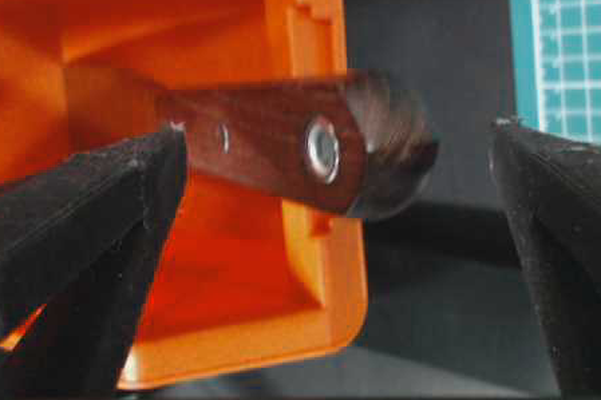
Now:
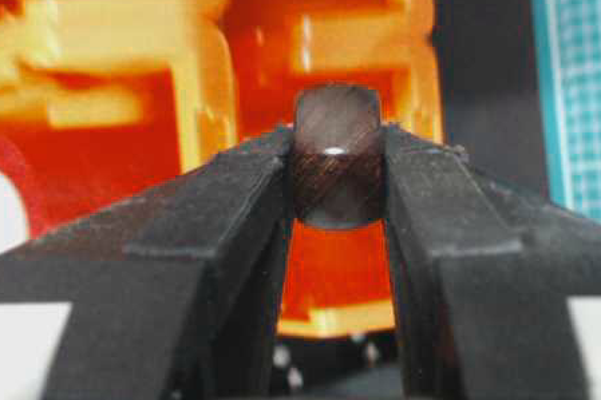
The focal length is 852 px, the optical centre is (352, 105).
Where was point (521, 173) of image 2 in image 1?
[479, 92]
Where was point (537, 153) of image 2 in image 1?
[502, 66]
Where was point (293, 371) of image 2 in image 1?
hidden
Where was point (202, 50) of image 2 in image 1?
out of view
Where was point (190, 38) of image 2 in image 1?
out of view
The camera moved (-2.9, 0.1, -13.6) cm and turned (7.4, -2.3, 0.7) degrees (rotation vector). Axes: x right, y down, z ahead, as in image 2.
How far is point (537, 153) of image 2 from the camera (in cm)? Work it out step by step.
Same point in image 1: (502, 66)
Lens distortion: small
Corrected for the turn = (502, 66) rotated by (-7.4, 2.3, -0.7) degrees = (538, 174)
Disparity in y = 174 - 153 = 21 px
Pixels from centre = 174 - 105 = 69 px
Depth = (focal length * move down - pixels from centre * move ahead) / disparity = (852 * 0.1 - 69 * (-13.6)) / 21 = (85.2 - (-938.4)) / 21 = 1023.6 / 21 = 48.7 cm
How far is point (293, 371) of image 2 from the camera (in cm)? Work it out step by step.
Same point in image 1: hidden, so can't triangulate
Depth: about 50.0 cm
